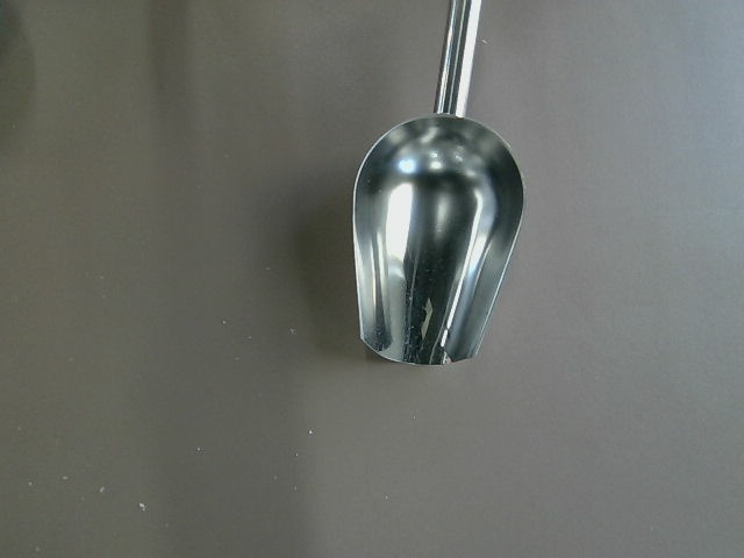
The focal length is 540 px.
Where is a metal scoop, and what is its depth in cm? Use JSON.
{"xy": [437, 191], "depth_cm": 31.8}
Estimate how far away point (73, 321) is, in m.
0.34
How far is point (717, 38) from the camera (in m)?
0.35
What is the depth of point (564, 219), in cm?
34.0
